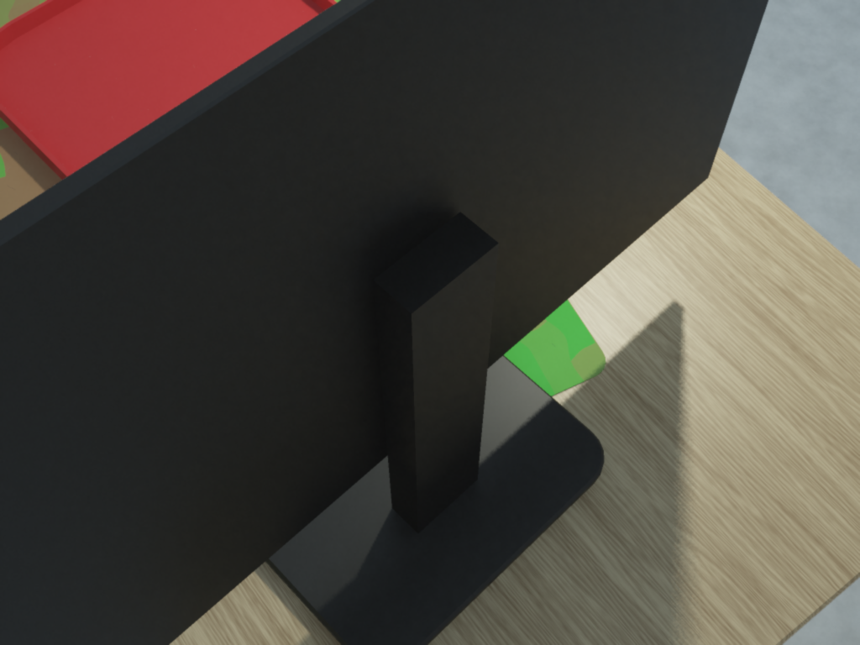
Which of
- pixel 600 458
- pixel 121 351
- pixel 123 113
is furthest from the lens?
pixel 123 113

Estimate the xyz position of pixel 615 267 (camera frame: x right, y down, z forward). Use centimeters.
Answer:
(14.1, -4.2, 83.0)

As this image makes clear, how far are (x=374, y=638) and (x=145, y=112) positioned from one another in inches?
19.05

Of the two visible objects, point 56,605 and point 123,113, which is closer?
point 56,605

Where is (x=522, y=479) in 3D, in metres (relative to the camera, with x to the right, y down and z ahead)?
(0.062, 0.105, 0.727)

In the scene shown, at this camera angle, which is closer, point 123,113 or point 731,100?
point 731,100

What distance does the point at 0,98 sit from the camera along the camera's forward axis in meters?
0.916

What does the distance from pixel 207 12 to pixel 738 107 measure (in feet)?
4.027

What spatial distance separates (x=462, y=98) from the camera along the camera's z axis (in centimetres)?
44.4

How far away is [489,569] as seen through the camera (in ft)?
2.279

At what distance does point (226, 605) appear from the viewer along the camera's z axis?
2.277 feet

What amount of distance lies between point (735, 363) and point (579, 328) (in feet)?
0.376

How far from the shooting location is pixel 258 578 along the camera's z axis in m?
0.703

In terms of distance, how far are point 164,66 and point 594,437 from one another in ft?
1.616

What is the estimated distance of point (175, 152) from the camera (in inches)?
13.29

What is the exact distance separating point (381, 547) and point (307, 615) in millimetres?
63

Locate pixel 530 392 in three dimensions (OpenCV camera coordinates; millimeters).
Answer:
(70, 49, 761)

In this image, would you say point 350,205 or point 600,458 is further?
point 600,458

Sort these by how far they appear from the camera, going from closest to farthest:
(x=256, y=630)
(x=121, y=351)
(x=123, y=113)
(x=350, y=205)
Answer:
(x=121, y=351) < (x=350, y=205) < (x=256, y=630) < (x=123, y=113)

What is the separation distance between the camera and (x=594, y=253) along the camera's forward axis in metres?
0.688

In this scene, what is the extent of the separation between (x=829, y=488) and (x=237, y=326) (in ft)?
1.557

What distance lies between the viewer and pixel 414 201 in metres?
0.471

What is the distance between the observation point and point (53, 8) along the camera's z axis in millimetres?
961
